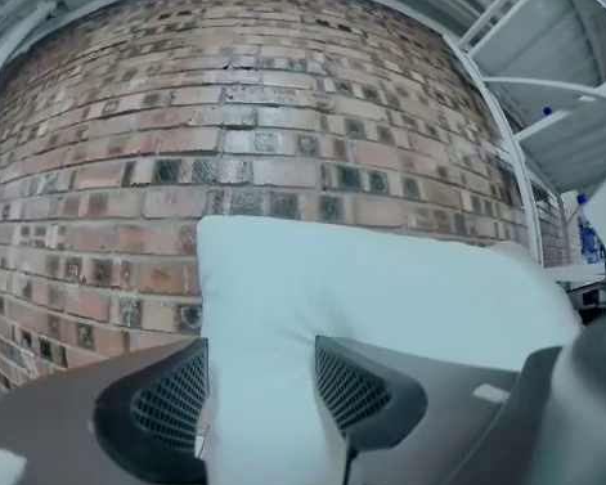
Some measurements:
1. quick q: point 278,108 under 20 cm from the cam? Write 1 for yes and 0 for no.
0
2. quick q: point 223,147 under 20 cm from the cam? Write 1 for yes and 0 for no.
0
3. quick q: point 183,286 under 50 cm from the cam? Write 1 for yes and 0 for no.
1
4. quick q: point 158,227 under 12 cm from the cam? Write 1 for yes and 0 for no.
0
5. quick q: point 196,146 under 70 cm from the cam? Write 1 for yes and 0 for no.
1
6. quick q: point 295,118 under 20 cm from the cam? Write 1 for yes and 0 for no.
0
